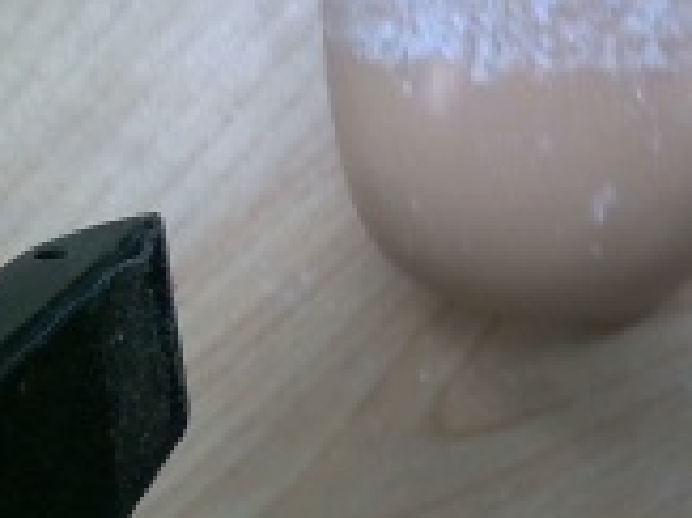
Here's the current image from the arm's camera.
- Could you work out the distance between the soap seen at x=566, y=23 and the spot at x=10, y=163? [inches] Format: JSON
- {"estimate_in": 3.5}
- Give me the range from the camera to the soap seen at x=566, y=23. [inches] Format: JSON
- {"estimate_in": 3.9}
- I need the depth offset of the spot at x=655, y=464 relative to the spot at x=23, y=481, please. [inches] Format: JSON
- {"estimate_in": 2.3}
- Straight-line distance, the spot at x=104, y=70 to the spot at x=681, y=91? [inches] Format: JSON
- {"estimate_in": 3.3}
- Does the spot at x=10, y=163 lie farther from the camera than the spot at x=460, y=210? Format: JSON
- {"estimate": true}
